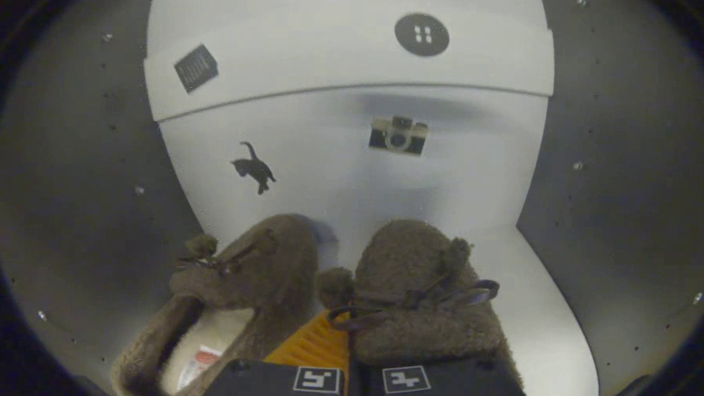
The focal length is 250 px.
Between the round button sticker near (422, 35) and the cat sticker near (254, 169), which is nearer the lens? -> round button sticker
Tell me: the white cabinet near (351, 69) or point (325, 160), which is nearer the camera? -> white cabinet near (351, 69)
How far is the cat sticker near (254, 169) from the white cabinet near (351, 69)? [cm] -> 28.3
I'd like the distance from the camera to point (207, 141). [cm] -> 43.7
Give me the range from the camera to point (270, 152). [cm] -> 45.4
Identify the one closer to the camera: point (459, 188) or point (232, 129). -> point (232, 129)
